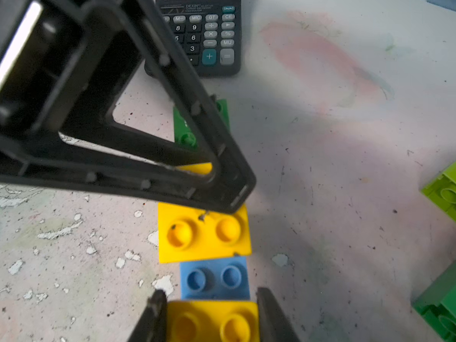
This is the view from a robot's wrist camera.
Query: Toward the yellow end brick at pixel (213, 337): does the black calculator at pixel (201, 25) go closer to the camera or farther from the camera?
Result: Closer
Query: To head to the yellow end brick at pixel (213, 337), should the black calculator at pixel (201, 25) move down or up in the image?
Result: Down
